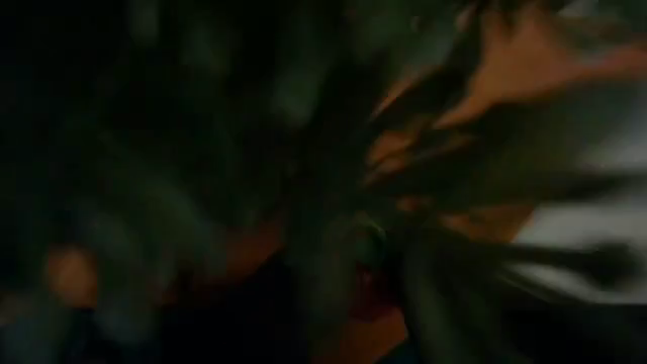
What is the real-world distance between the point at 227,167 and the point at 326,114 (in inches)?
2.32

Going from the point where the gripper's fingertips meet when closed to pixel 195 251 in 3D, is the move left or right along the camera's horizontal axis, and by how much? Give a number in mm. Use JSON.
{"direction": "left", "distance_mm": 63}

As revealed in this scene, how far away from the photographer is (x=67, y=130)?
15.5cm

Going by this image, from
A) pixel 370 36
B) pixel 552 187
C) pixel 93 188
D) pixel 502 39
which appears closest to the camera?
pixel 93 188

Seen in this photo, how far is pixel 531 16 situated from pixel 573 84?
0.071m

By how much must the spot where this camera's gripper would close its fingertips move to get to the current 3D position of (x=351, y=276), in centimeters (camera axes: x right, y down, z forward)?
(0.0, 1.7, 2.0)

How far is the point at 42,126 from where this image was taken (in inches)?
6.07

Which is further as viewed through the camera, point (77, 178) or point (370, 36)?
point (370, 36)

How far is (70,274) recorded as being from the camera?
5.02 inches

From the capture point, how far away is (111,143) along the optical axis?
15.4 cm

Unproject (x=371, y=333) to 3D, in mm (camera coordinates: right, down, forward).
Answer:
(17, 56, 124)

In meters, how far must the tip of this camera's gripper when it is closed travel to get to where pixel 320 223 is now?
0.034

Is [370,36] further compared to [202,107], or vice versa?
[370,36]

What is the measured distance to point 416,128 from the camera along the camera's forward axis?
0.184 metres

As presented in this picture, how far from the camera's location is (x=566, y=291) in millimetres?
138

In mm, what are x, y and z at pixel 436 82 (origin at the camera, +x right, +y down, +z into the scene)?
(69, -65, 205)

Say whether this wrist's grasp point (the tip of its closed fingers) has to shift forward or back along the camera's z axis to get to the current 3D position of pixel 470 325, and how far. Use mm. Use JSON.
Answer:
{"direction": "back", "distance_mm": 52}

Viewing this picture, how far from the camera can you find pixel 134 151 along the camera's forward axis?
0.153 m

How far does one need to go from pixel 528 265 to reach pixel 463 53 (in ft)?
0.483

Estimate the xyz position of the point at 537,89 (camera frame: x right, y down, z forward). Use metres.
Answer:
(0.134, -0.061, 0.205)

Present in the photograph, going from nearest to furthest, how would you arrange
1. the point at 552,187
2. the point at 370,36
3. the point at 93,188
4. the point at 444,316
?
the point at 444,316
the point at 93,188
the point at 552,187
the point at 370,36

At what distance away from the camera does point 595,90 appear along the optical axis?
0.205 m

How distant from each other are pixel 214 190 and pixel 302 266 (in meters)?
0.086

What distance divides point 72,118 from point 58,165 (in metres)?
0.026

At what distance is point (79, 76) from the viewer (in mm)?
168

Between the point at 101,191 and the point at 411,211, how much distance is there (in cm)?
13.9

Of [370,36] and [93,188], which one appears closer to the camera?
[93,188]
